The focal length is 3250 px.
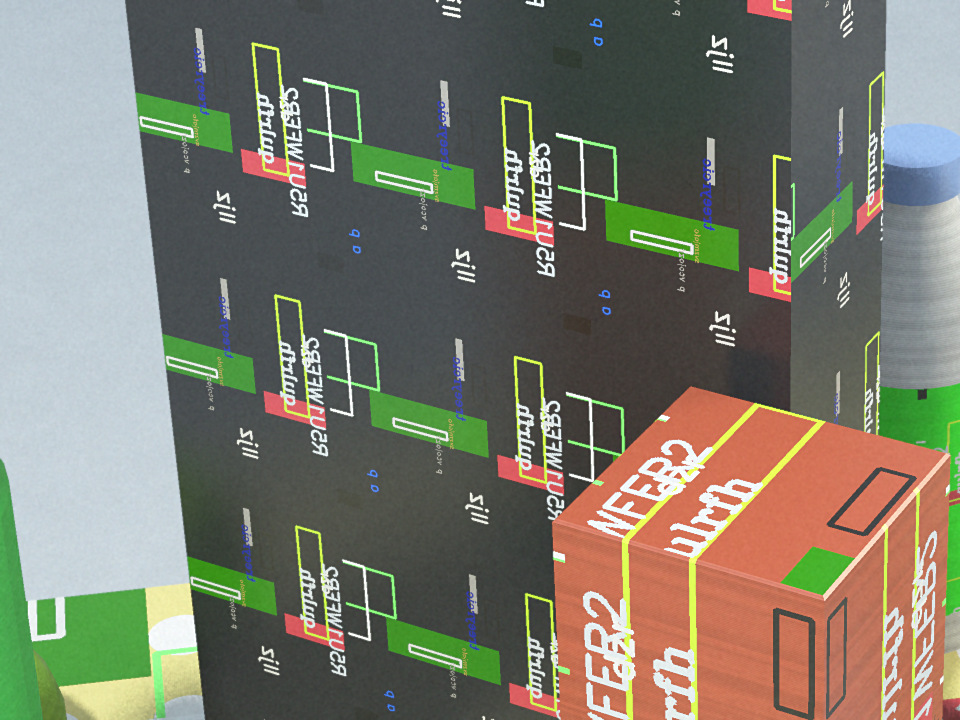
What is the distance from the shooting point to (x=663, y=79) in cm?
79.5

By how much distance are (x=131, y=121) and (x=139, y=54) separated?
95.35 inches

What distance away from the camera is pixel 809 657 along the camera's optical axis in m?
0.749

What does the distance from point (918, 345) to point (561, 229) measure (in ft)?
0.650

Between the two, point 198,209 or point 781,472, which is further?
point 198,209

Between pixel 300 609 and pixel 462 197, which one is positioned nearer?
pixel 462 197

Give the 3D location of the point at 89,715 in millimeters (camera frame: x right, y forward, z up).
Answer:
(-126, 1047, -114)

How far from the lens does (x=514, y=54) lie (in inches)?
32.09

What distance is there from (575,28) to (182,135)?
0.137 m

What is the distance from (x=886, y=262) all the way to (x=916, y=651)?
22.0cm

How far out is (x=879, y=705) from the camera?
786mm

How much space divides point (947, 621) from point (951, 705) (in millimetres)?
31

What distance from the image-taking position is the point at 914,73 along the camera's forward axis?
3.295 m

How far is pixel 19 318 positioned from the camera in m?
2.945

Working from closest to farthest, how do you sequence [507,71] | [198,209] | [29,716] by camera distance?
[29,716]
[507,71]
[198,209]

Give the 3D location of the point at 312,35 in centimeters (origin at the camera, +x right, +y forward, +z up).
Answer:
(-4.4, 84.6, 8.4)

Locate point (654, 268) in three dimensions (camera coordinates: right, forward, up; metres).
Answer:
(0.044, 0.824, 0.023)

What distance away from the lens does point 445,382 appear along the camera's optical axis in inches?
34.62

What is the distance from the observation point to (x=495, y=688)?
925 mm

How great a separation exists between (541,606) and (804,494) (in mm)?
143

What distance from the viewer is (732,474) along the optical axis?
784 millimetres

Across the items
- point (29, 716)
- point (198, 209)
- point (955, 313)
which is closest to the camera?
point (29, 716)
